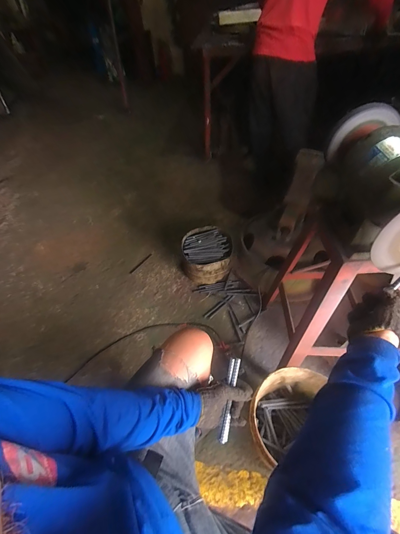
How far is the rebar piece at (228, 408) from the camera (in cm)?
59.8
